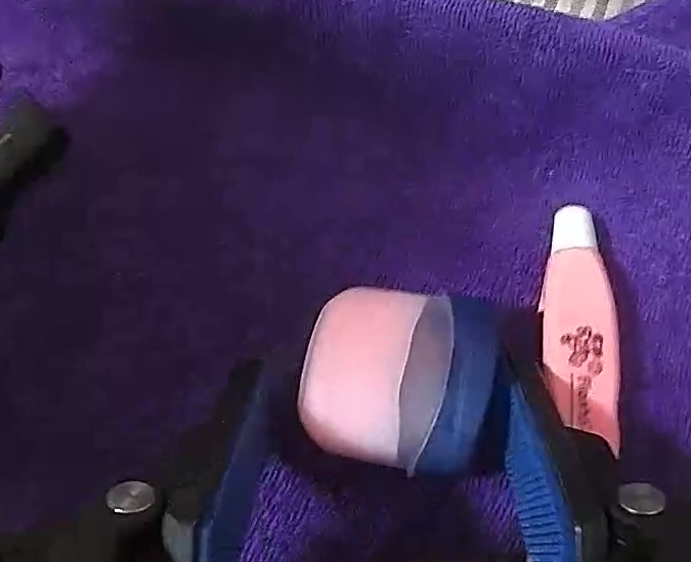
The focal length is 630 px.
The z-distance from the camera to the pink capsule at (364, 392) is 113 mm.
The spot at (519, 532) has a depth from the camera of 114 mm.
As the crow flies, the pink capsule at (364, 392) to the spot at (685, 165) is 86 mm.
